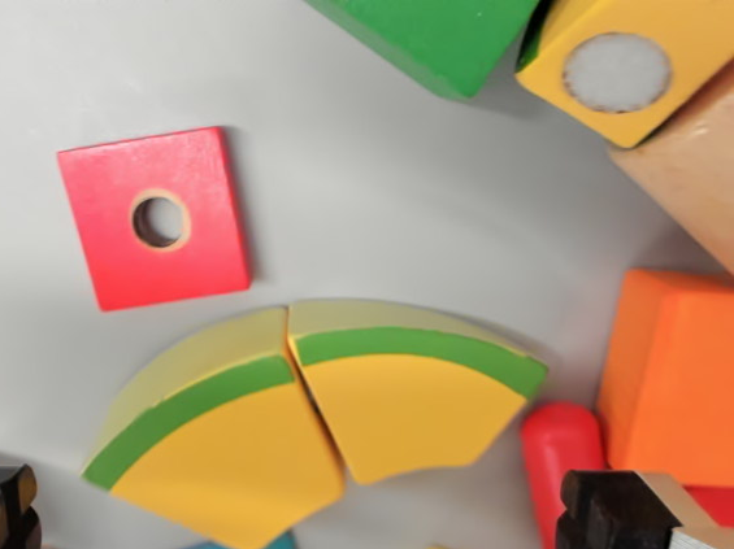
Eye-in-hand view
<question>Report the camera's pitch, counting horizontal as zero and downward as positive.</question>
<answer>76°</answer>
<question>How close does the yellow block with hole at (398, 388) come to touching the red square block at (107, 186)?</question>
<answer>1.1cm</answer>
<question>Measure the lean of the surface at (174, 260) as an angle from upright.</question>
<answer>89°</answer>
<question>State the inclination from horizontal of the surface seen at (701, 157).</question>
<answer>44°</answer>
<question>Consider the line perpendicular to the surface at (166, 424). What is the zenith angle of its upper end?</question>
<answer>7°</answer>
